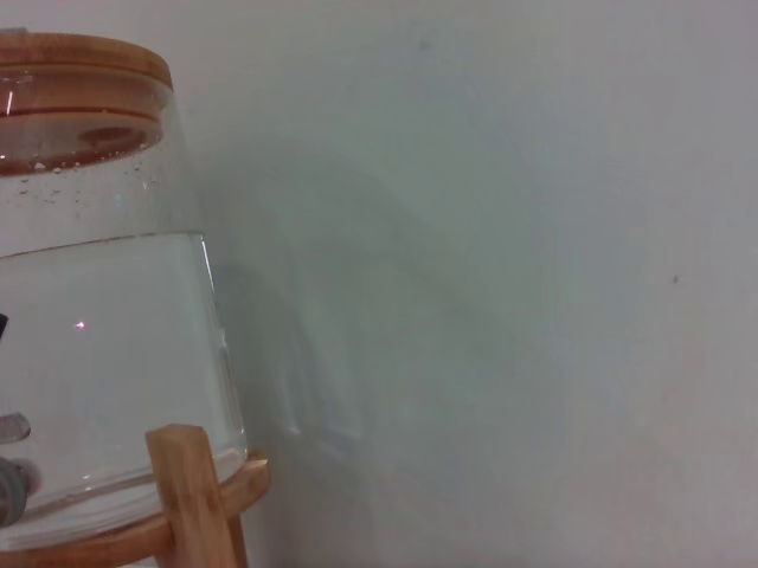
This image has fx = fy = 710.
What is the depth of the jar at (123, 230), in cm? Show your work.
True size ≈ 22.6 cm
Opposite edges: (123, 43), (123, 524)
Apparent size = 524 - 43 = 481 px
Distance from the camera = focal length × true size / apparent size = 710 × 22.6 / 481 = 33.4 cm
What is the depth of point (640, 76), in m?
0.36
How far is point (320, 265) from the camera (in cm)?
46.0
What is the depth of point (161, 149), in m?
0.38
